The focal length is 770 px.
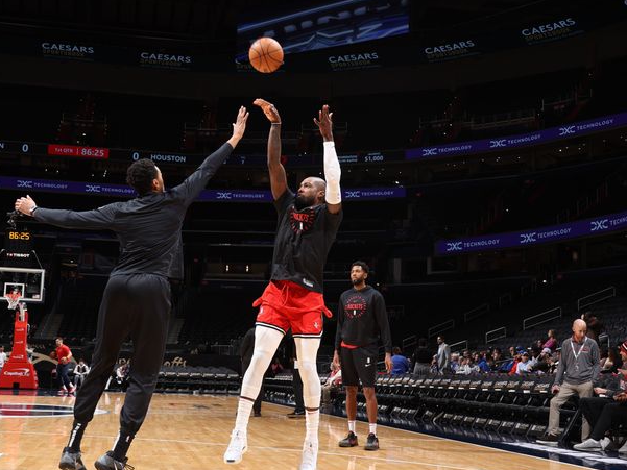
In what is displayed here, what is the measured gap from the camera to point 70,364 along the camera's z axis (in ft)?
79.1

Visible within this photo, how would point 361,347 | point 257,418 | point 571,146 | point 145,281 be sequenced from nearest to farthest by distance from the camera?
point 145,281 → point 361,347 → point 257,418 → point 571,146

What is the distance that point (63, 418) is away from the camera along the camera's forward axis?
11.7 metres

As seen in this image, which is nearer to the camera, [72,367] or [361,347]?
[361,347]

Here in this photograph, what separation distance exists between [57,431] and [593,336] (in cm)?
1179

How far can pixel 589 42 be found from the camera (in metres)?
35.5

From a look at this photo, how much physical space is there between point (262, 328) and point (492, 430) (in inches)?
312

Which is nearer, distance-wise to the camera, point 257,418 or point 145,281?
point 145,281

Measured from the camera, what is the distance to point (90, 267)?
1494 inches

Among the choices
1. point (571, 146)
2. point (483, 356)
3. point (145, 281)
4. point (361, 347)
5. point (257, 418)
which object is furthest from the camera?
point (571, 146)

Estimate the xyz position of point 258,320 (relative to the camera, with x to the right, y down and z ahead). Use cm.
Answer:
(-40, 61, 547)

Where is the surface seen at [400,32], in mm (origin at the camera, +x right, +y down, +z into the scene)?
(3889, -9117, 34798)

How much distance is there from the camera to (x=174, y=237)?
5.08 metres

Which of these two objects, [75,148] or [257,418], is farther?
[75,148]

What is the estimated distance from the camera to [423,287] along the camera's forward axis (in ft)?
121

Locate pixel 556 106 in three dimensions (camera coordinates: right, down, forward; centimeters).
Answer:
(1100, -581, 3533)

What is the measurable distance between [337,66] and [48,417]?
2830 centimetres

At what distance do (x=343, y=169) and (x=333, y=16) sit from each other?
7703 millimetres

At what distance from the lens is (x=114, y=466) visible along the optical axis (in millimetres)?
4500

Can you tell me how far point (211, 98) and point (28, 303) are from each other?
14.6 m

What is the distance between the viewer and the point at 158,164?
38.8m

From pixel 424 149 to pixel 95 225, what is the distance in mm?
32684

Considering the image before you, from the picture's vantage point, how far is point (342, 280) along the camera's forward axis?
117ft
